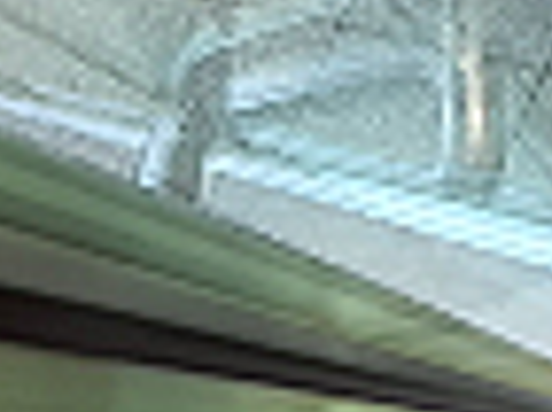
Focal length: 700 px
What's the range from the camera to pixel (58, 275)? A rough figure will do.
0.16 m
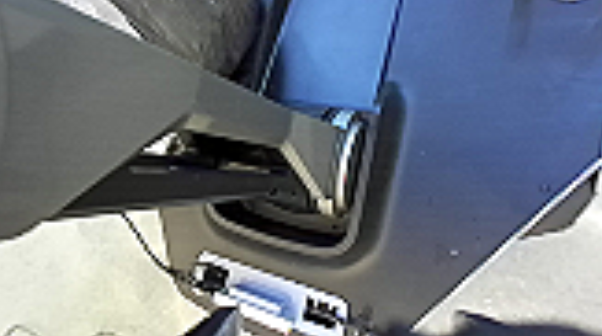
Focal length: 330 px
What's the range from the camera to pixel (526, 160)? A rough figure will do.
0.33 m
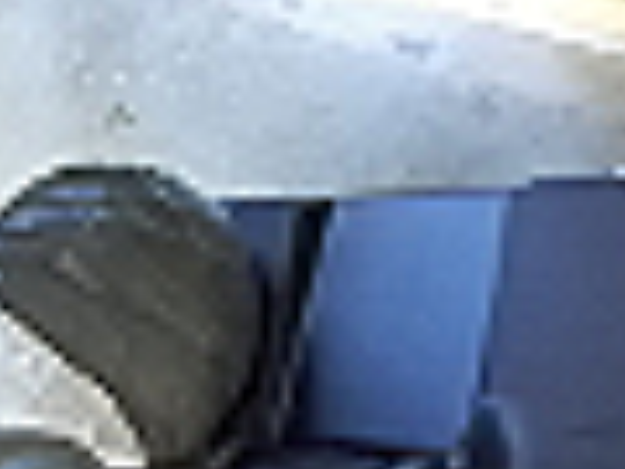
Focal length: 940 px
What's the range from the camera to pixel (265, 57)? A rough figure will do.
1.21 m
